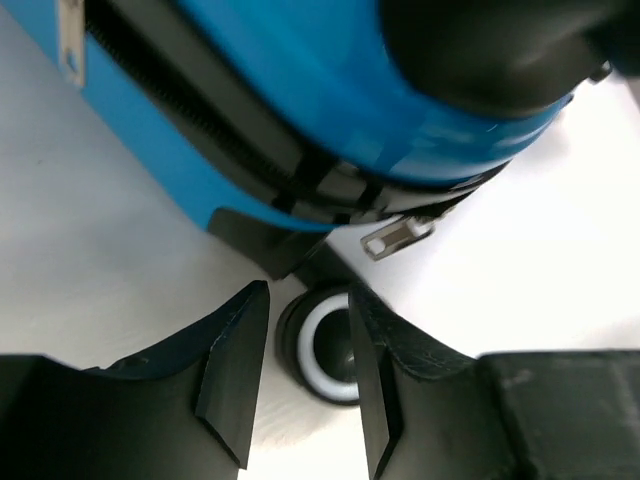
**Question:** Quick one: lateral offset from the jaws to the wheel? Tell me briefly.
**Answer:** Maybe 0.2 centimetres right.

